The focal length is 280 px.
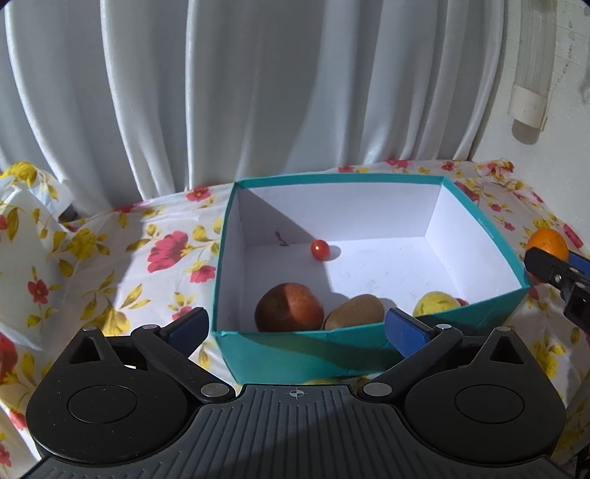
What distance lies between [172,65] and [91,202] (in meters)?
0.30

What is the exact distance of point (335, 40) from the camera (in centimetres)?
38.5

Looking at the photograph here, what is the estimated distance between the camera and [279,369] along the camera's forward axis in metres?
0.21

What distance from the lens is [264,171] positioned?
53.2 centimetres

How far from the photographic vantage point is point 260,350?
0.19 metres

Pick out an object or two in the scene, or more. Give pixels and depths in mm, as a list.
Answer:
- small red tomato [320,249]: 368 mm
- yellow fruit [437,304]: 248 mm
- brown kiwi [356,315]: 264 mm
- teal box [295,353]: 191 mm
- reddish-brown fruit [290,314]: 251 mm
- flowered cloth [122,265]: 368 mm

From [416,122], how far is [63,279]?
0.75 meters

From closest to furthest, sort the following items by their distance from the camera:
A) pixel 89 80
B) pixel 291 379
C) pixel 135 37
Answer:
pixel 291 379 < pixel 135 37 < pixel 89 80

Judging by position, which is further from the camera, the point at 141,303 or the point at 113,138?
the point at 113,138

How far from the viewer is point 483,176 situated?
56.0 cm

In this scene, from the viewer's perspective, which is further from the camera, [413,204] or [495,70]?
[495,70]

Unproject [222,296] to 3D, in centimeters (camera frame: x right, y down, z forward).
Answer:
(-5.9, 4.3, 21.7)

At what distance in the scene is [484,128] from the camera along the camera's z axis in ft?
1.92

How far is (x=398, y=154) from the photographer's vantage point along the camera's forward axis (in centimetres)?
59.6

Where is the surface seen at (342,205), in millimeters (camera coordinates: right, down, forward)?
(62, -51, 361)

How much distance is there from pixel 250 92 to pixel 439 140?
0.48 metres

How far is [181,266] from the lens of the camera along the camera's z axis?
1.199 ft

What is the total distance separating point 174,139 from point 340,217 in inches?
12.28
